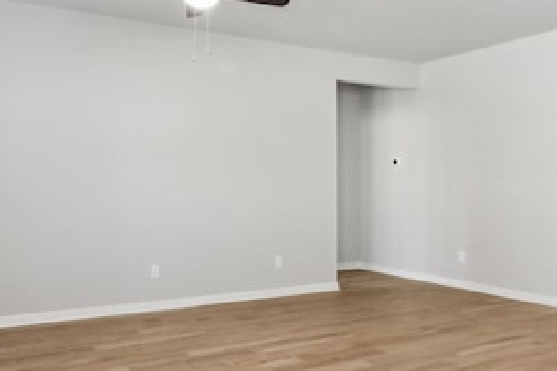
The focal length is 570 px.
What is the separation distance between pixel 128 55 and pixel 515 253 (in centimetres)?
429

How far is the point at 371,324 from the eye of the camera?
4884mm

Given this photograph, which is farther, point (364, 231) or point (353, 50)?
point (364, 231)

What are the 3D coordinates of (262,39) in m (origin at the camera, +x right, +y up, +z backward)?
(-0.17, 1.49, -5.88)

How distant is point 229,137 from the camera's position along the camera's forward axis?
570 cm

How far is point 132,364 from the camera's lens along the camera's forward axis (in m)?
3.74

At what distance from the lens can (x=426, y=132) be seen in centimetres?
701

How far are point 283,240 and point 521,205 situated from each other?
8.01 feet

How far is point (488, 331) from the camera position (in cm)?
464

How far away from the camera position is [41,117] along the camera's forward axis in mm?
4766

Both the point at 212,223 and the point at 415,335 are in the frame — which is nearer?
the point at 415,335

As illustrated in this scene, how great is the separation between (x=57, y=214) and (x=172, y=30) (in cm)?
200

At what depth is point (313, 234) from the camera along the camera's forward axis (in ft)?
20.5

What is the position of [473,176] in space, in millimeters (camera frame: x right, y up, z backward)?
(2154, 101, -6411)

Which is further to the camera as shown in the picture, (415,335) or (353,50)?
(353,50)

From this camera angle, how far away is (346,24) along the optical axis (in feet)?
17.6

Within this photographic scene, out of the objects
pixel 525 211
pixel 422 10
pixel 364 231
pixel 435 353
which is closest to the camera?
pixel 435 353

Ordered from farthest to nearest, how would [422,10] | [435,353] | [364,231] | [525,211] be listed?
1. [364,231]
2. [525,211]
3. [422,10]
4. [435,353]

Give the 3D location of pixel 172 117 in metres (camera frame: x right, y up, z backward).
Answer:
(-1.00, 0.64, -5.38)

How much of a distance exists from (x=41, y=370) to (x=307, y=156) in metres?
3.52

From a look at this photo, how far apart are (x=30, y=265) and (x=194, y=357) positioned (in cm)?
175

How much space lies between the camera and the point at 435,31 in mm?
5617

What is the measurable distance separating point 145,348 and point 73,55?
8.39ft
